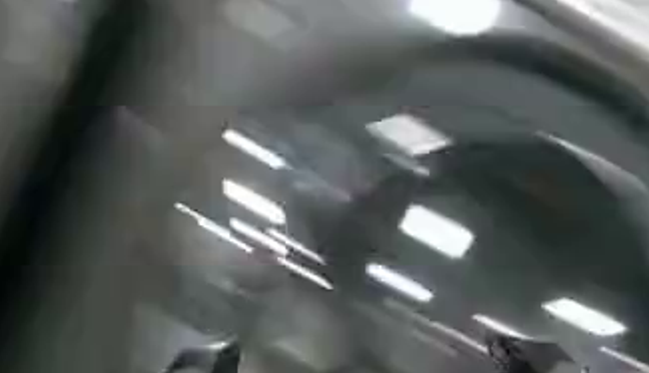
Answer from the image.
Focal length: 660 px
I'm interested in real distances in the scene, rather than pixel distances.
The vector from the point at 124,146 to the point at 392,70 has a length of 9 inches.
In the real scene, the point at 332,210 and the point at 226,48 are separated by 7 inches, point to point.
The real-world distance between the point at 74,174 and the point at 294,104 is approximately 8 inches.
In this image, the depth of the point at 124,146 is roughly 22 inches.
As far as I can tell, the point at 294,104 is 23 inches from the camera.
